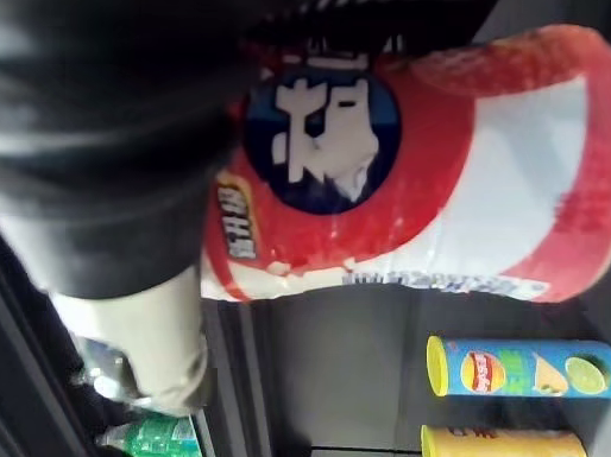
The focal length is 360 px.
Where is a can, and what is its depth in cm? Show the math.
Location: (503, 368)
Opposite edges: (525, 395), (526, 341)
Apparent size = √((526 − 525)² + (395 − 341)²) = 54 px
Actual size ≈ 5.9 cm
Distance from the camera = focal length × actual size ÷ apparent size = 360 × 5.9 ÷ 54 = 39.3 cm
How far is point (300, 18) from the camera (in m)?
0.088
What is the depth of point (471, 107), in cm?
7.2
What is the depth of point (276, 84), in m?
0.075
